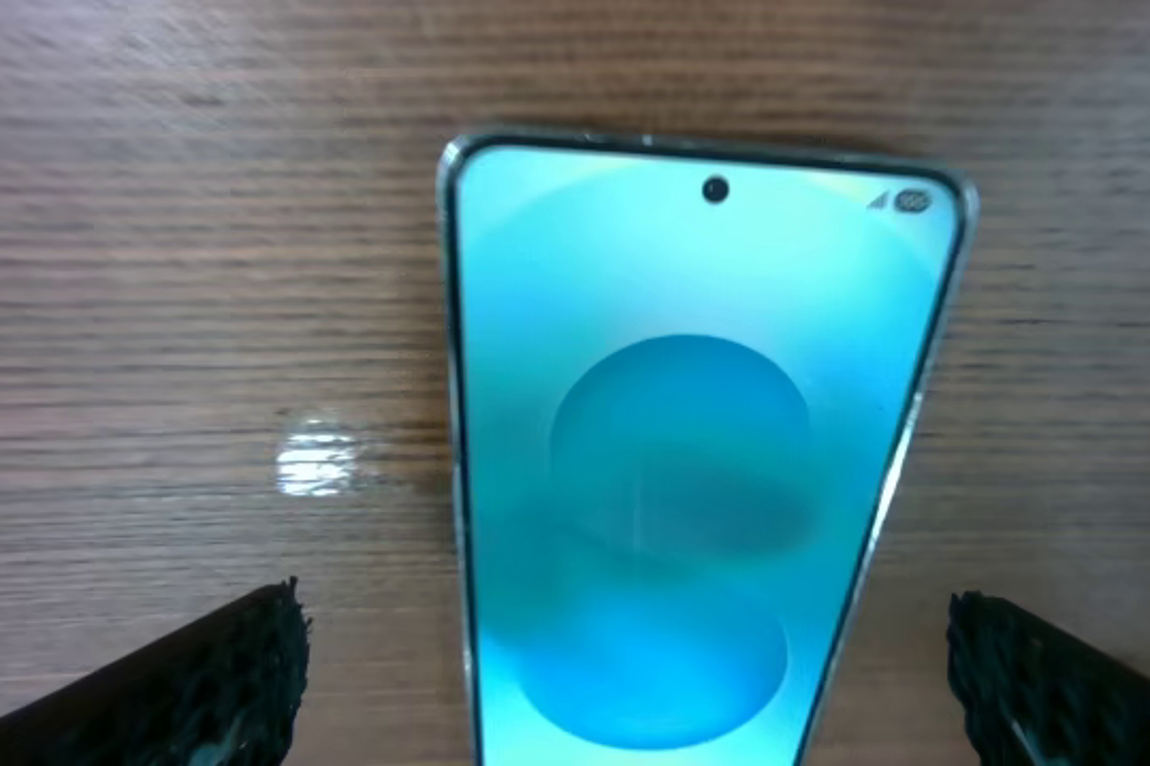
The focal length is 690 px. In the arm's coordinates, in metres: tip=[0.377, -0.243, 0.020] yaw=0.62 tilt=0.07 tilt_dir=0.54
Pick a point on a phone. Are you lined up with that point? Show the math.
Phone: at (698, 284)
Spot straight below the gripper: (627, 533)
Error right in the picture ≈ 0.009 m
Error up in the picture ≈ 0.042 m
Picture right, in the arm's axes = (cos(yaw), sin(yaw)) = (cos(0.62), sin(0.62)) = (0.814, 0.581)
Picture up, in the arm's axes = (-sin(yaw), cos(yaw)) = (-0.581, 0.814)
Move = error right × picture right + error up × picture up = 0.009 × (0.814, 0.581) + 0.042 × (-0.581, 0.814) = (-0.017, 0.039) m
New position = tip + move = (0.377, -0.243) + (-0.017, 0.039) = (0.360, -0.204) m
Length of the move = √((-0.017)² + 0.039²) = 0.043 m
Lined up (within 0.02 m)? 0.043 ≥ 0.02, so no
